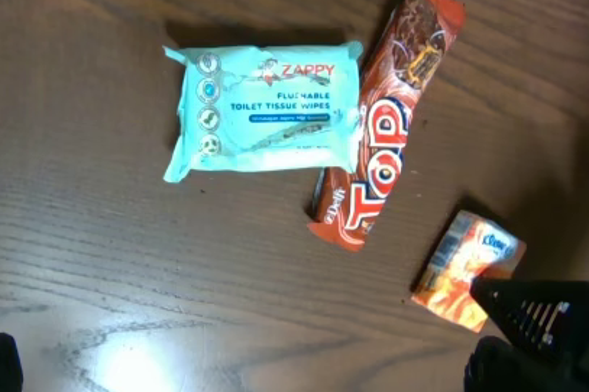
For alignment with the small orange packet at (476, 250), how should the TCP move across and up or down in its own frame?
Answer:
Shift 164 mm right and 105 mm down.
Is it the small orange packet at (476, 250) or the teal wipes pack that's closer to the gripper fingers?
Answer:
That's the teal wipes pack.
